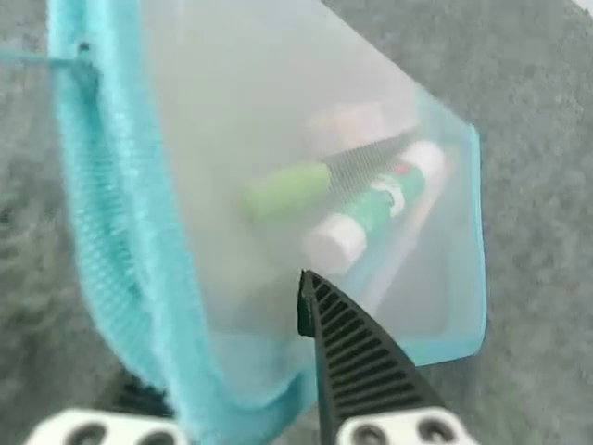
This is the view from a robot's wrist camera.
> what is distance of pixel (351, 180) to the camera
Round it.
0.21 m
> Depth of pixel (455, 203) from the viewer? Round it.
0.23 m
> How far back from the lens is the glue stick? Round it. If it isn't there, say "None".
0.20 m
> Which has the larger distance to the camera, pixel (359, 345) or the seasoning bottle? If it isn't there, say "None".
None
